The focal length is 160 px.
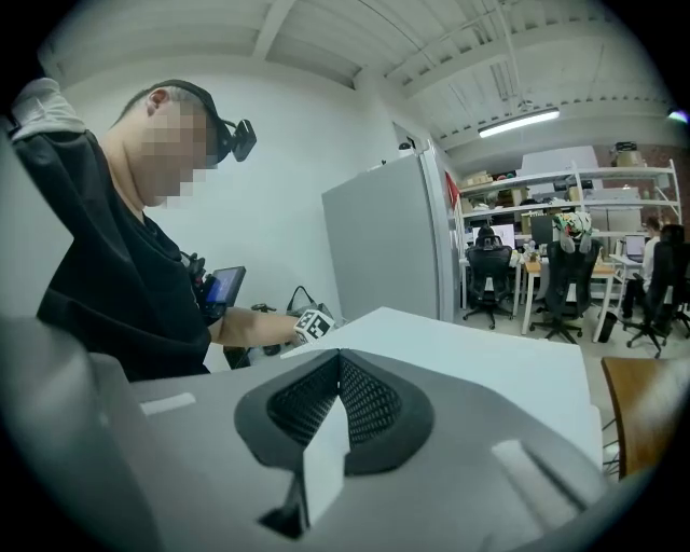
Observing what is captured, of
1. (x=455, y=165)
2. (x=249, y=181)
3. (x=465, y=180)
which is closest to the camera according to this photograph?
(x=249, y=181)

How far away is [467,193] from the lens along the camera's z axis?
6.826 ft

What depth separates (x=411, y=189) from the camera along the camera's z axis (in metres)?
0.48

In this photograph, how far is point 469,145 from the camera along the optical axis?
199.5 centimetres

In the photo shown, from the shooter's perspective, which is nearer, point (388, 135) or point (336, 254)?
point (336, 254)

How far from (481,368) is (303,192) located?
966mm

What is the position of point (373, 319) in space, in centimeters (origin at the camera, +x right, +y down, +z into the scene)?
(7.3, 11.1, 37.7)

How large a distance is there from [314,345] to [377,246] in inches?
17.45

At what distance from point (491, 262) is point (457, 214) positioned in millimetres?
1270

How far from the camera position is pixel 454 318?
1.665ft

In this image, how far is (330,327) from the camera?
396mm

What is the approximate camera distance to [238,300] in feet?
2.20

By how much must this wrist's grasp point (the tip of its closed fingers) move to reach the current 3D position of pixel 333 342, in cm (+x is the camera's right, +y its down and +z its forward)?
(-1.1, 8.5, 20.4)

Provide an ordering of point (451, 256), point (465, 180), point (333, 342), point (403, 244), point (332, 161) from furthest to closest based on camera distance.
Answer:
point (465, 180) > point (332, 161) > point (403, 244) > point (451, 256) > point (333, 342)

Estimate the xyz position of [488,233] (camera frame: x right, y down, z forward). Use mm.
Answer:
(1576, -424, 1406)

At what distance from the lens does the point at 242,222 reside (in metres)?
0.67

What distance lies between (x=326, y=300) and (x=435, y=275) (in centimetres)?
60.5

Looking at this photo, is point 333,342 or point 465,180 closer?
point 333,342

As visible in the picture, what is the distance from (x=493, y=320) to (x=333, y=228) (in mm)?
2129

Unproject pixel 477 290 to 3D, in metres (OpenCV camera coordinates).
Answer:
(1.534, 0.204, 1.571)

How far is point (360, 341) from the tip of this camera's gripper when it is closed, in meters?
0.21

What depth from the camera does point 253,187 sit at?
2.247 ft

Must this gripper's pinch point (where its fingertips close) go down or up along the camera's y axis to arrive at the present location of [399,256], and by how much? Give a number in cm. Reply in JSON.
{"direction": "up", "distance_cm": 11.3}

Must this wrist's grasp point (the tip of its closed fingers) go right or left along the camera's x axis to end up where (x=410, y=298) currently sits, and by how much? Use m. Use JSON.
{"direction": "right", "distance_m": 0.256}

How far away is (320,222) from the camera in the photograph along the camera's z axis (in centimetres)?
90.2

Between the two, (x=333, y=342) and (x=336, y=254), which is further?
(x=336, y=254)

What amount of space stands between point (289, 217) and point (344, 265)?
1.242 ft
